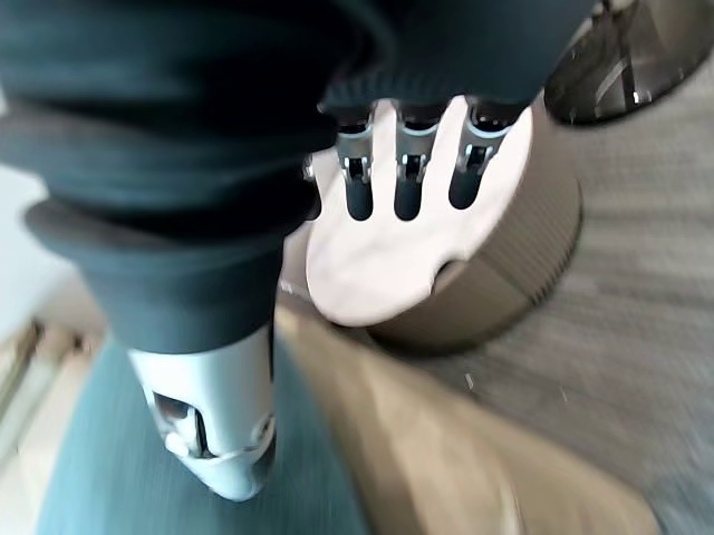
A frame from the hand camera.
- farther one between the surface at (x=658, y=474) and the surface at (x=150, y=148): The surface at (x=658, y=474)
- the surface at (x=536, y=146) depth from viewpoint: 21 inches
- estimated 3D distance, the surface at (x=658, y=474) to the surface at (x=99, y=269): 26 inches
